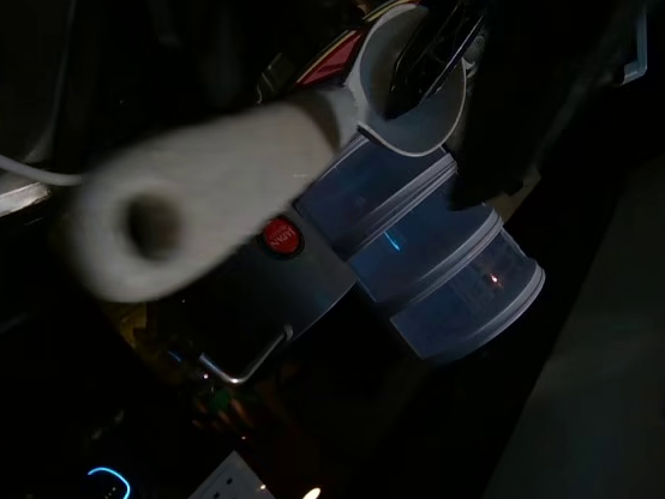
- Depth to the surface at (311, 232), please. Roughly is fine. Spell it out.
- Nineteen inches.
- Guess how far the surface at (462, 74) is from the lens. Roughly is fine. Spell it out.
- Ten inches.
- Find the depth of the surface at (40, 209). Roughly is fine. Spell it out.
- Eighteen inches.
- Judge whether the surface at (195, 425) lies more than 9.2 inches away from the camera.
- Yes.
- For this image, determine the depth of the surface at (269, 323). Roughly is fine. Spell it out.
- Seventeen inches.
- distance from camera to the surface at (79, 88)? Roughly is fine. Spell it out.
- Fourteen inches.
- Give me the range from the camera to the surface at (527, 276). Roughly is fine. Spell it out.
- Twenty-four inches.
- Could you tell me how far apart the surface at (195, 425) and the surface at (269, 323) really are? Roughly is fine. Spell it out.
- Seven inches.
